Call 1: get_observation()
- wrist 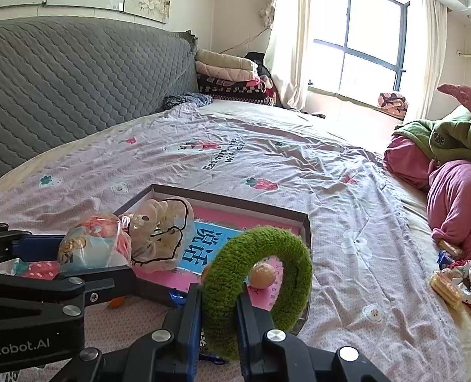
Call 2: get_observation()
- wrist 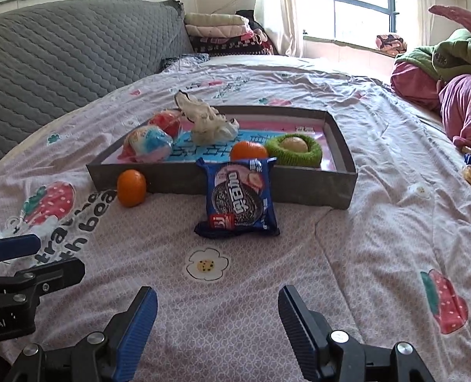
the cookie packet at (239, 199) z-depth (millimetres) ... 188
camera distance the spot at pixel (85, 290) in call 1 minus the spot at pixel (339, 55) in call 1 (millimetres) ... -2747
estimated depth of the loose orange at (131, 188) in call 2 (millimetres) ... 217
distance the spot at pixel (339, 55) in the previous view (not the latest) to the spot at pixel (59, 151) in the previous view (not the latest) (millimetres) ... 3574
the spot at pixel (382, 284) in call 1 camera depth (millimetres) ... 310
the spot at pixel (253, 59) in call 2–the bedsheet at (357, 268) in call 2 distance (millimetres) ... 1563
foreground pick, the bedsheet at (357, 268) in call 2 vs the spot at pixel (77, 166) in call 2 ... bedsheet at (357, 268) in call 2
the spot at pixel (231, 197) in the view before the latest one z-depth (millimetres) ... 431
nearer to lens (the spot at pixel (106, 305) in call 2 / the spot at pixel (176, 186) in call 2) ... spot at pixel (106, 305) in call 2
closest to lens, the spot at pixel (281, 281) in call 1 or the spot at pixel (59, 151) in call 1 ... spot at pixel (281, 281) in call 1
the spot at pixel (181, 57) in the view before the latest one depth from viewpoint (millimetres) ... 1546
